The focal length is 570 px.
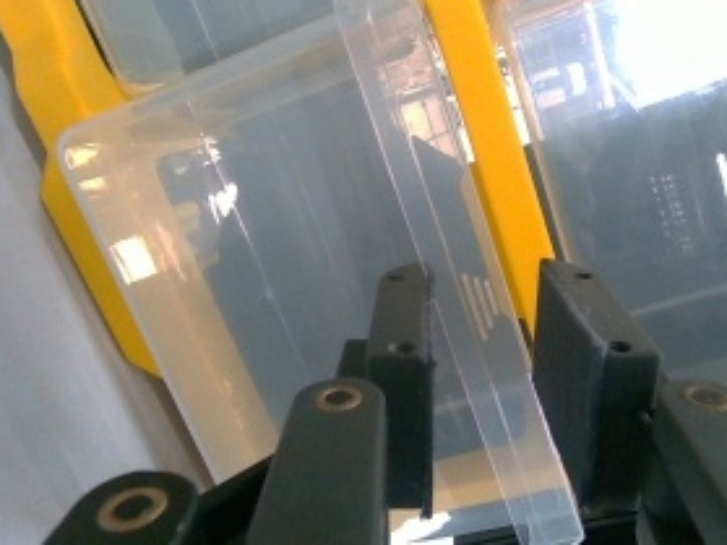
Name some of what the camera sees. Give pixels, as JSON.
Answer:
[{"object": "clear drawer", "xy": [311, 235]}]

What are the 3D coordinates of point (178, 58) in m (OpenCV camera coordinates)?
(-0.046, -0.054, 0.150)

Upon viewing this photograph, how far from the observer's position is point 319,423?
0.220ft

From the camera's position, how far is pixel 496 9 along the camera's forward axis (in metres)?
0.132

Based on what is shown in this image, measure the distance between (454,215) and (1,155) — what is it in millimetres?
120

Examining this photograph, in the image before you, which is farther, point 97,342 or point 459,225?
point 97,342

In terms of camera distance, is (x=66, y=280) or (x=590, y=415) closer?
(x=590, y=415)

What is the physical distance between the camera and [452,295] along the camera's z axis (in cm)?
9.3

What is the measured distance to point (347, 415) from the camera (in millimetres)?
68

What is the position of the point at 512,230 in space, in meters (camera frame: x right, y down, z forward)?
(0.036, -0.010, 0.136)

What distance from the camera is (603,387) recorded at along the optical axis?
0.232 ft

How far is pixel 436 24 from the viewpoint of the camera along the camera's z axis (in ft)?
0.420

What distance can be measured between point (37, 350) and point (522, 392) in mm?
113

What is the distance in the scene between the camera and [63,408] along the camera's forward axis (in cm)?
14.3

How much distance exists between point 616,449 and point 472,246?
37 mm

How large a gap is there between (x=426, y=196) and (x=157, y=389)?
11.7 cm

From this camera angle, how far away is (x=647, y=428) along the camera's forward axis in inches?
2.71

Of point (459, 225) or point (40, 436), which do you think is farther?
point (40, 436)
